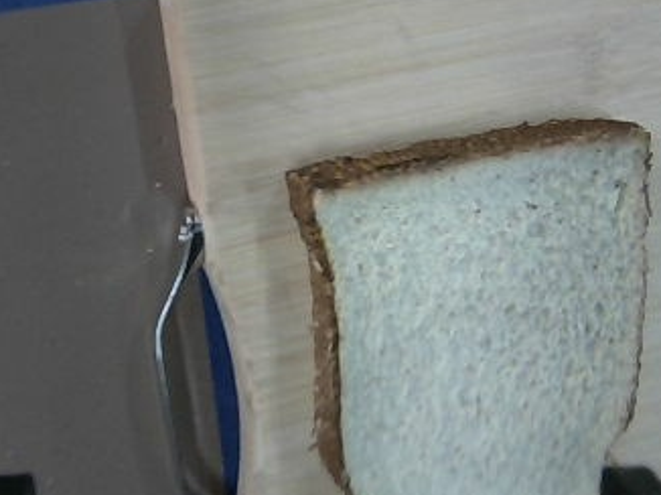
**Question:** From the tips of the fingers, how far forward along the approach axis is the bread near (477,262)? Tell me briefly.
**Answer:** I'd say 11.0 centimetres.

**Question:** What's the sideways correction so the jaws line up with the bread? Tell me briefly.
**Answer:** Something like 5.5 centimetres to the right.

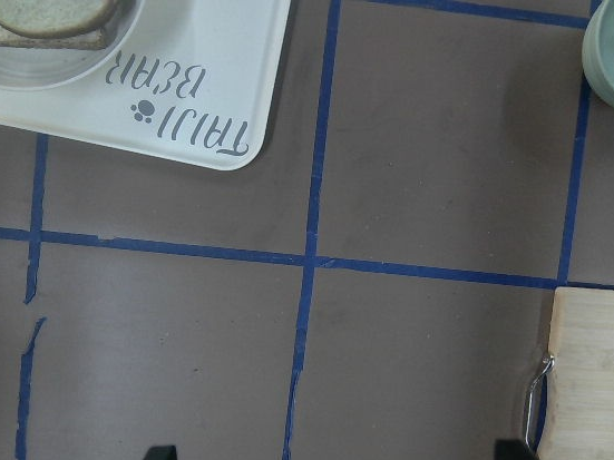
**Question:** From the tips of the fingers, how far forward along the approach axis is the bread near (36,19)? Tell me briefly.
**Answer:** I'd say 27.0 centimetres.

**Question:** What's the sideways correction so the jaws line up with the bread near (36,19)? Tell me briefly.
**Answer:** Something like 21.5 centimetres to the left.

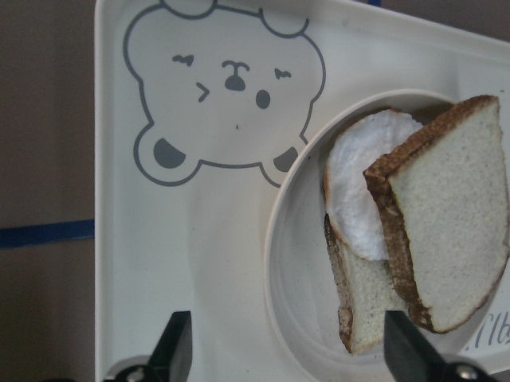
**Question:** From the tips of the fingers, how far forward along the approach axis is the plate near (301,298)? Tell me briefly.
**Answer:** I'd say 7.5 centimetres.

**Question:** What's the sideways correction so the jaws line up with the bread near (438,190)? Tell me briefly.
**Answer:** Something like 9.1 centimetres to the right.

